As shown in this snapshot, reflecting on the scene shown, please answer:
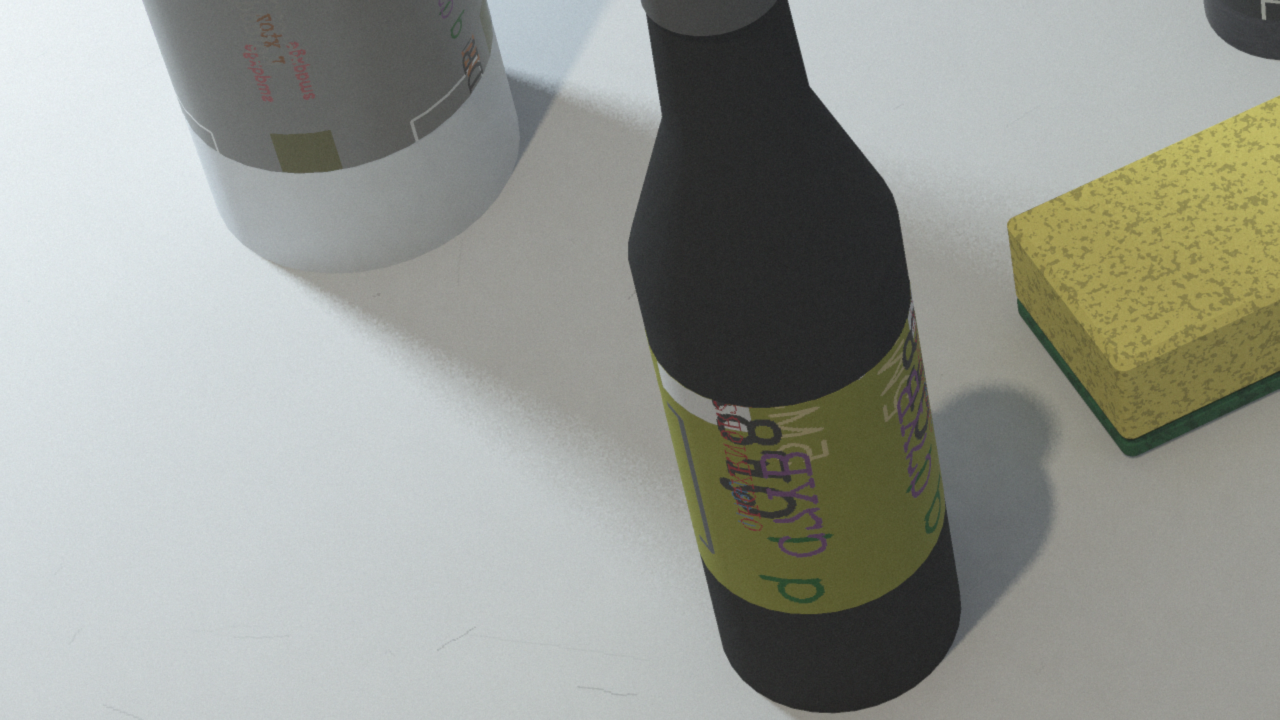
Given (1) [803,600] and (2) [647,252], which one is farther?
(1) [803,600]

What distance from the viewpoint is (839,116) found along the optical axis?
1.041 m

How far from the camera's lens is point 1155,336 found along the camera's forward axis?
923 millimetres

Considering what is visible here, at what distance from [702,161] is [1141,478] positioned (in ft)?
0.663

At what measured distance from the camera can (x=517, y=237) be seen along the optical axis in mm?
1031

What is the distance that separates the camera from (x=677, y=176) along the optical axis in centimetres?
79.6

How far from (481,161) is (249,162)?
0.065 meters

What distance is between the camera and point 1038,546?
0.933 meters

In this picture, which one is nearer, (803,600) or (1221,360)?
(803,600)

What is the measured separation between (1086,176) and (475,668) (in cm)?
21.7

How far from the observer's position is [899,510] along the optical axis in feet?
2.836

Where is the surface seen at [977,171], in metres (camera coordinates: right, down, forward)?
(0.091, -0.051, 1.019)

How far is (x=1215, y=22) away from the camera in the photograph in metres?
1.035

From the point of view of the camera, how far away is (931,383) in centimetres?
97.3

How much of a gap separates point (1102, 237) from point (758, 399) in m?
0.159

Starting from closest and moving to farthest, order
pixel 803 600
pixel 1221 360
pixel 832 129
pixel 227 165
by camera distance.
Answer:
pixel 832 129 < pixel 803 600 < pixel 1221 360 < pixel 227 165

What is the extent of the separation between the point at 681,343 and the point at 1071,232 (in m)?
0.167

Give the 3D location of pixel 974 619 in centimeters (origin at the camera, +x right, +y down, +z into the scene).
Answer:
(8.2, 6.3, 92.1)

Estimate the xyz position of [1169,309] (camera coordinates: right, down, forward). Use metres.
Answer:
(0.130, -0.012, 0.928)

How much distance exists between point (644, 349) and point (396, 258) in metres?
0.079

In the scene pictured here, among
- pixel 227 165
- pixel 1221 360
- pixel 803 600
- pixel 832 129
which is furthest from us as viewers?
pixel 227 165

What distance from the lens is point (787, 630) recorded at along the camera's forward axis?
88.7 centimetres
